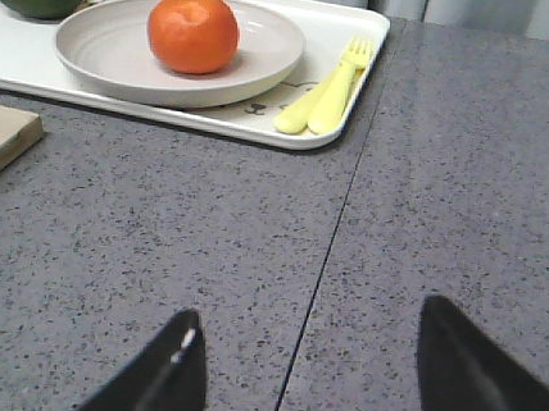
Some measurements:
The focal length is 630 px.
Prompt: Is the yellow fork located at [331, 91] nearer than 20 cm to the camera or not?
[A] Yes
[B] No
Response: [B] No

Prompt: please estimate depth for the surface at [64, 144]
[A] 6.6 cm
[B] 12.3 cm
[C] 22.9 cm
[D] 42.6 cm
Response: [D] 42.6 cm

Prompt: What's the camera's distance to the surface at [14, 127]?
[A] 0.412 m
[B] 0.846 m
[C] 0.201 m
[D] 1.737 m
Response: [A] 0.412 m

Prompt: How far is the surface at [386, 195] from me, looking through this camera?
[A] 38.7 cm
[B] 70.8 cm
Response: [A] 38.7 cm

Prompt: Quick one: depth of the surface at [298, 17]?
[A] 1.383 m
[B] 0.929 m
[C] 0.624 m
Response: [C] 0.624 m

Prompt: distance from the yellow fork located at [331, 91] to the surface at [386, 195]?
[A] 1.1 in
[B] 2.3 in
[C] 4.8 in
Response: [C] 4.8 in

